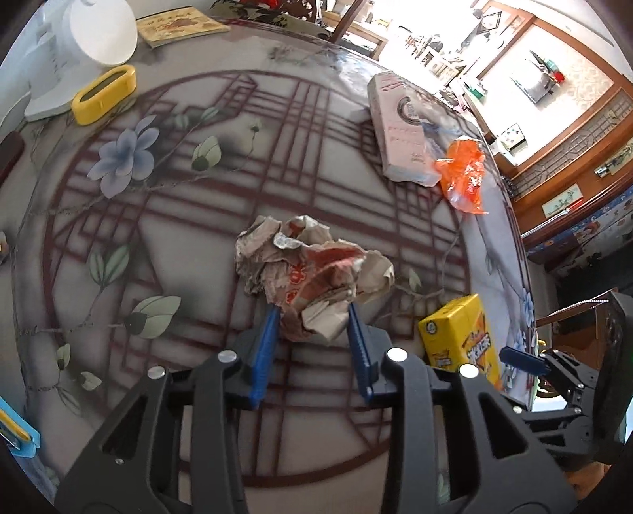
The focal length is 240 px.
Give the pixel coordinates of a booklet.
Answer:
[178,26]

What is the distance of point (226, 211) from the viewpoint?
17.0 centimetres

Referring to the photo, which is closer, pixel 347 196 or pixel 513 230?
pixel 347 196

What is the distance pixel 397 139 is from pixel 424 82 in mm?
3645

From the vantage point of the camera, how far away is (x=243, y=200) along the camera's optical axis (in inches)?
7.04

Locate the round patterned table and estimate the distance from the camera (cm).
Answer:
(197, 197), 16.6 cm

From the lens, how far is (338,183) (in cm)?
21.9

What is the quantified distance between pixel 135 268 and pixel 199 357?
0.238ft

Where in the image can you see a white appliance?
[79,51]

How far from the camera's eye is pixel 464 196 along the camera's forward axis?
270 mm

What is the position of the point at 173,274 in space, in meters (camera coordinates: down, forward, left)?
(0.017, 0.141, 0.093)

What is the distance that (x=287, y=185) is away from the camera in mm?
198

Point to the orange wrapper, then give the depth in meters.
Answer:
[463, 174], 0.251 meters

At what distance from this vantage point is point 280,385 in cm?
13.8

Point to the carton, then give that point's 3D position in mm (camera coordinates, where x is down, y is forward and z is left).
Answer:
(459, 332), at (65, 156, -112)

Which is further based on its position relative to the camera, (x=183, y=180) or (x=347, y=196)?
(x=347, y=196)

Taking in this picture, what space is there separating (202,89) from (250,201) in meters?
0.164

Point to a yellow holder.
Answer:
[105, 92]

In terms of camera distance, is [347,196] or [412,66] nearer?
[347,196]

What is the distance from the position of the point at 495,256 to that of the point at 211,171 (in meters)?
0.370

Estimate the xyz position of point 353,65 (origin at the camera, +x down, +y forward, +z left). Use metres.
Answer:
(-0.340, 0.357, -0.071)

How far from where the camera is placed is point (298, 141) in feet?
0.730

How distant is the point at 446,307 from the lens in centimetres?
19.8
